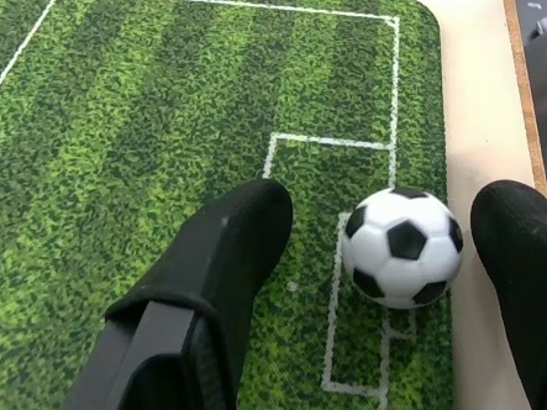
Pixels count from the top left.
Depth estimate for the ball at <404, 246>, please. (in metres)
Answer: 0.094 m.
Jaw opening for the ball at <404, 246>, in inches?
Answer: 1.0 in.
